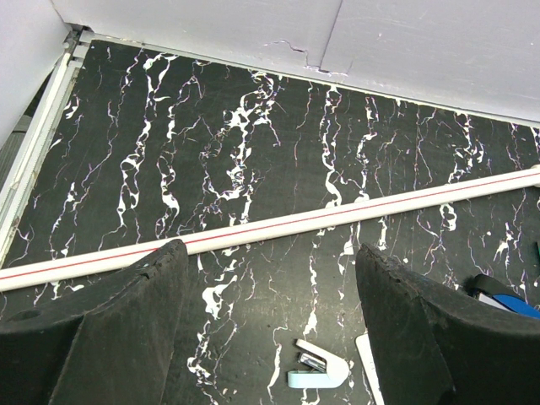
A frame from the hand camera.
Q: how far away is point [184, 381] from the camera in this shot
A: ~0.414 metres
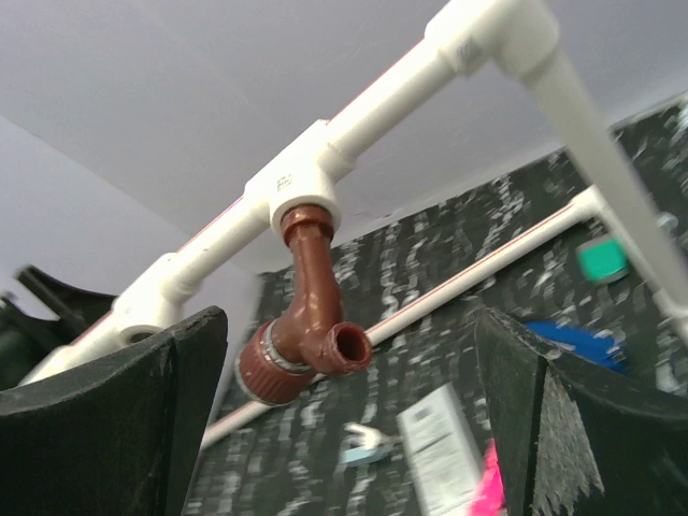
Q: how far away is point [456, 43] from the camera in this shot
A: ~0.215 metres
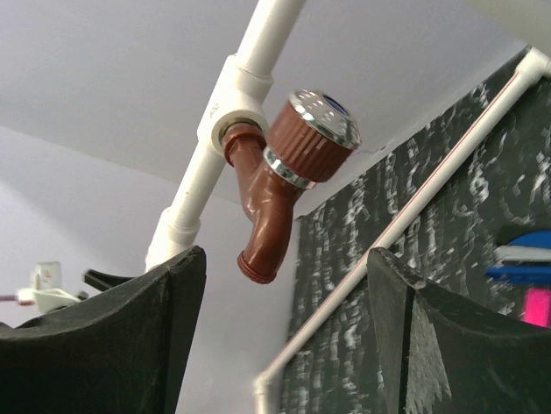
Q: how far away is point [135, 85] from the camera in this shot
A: ~0.726 metres
